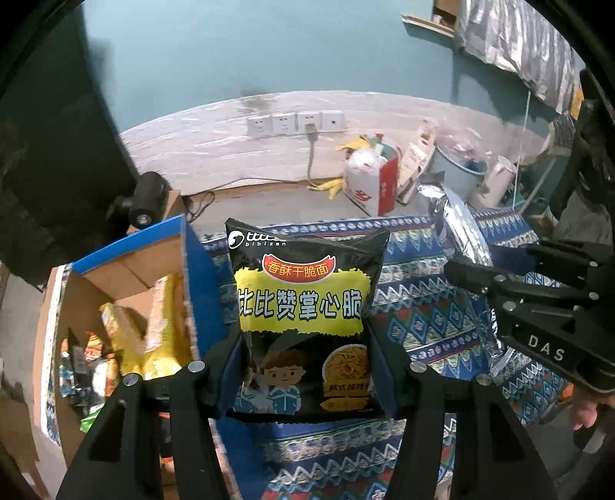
Input: Camera-wise, the black noodle packet at 304,308 or the cardboard box at 115,285, which is closer?
Options: the black noodle packet | the cardboard box
Output: the black noodle packet
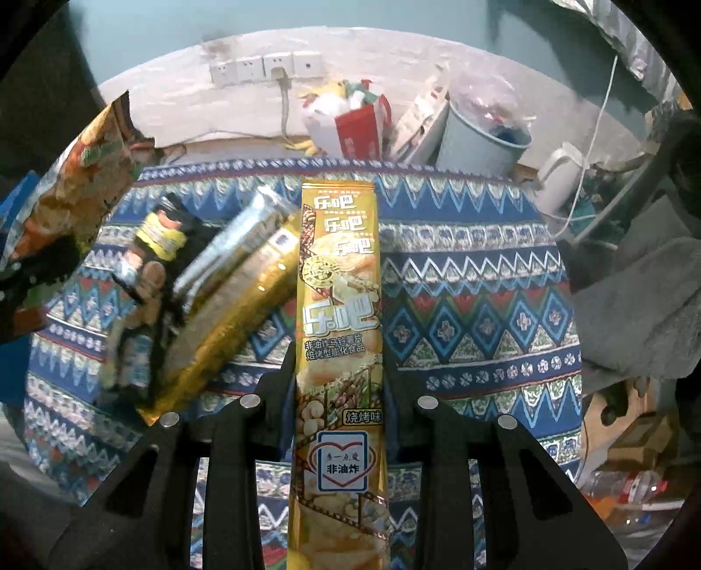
Input: Camera-wise, the point at 226,372 or the long yellow snack pack at 338,272, which is closer?
Options: the long yellow snack pack at 338,272 | the point at 226,372
Output: the long yellow snack pack at 338,272
